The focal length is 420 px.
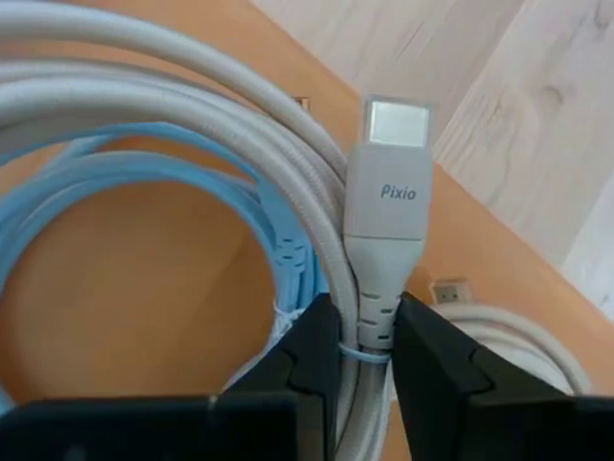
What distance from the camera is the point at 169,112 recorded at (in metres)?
0.09

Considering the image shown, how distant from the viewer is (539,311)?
19.9cm

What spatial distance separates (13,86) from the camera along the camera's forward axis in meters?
0.09

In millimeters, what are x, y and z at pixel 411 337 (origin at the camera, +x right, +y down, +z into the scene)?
(20, 21, 80)

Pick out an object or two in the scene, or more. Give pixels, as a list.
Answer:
- grey-white USB cable (166, 90)
- light blue cable (64, 192)

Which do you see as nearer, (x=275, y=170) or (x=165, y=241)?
(x=275, y=170)

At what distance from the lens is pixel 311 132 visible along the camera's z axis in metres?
0.10

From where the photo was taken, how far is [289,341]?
0.251 feet

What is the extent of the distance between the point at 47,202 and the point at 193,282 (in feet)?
0.18

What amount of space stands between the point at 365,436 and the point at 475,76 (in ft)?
0.55

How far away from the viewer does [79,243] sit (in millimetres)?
147

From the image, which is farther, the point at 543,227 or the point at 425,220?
the point at 543,227

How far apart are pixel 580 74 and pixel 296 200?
19.4 centimetres

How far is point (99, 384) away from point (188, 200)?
73mm

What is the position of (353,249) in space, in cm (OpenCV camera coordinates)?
(1.1, 0.4, 9.3)

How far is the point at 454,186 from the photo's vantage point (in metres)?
0.19

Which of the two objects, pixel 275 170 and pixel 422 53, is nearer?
pixel 275 170

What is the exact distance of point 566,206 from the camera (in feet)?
0.67
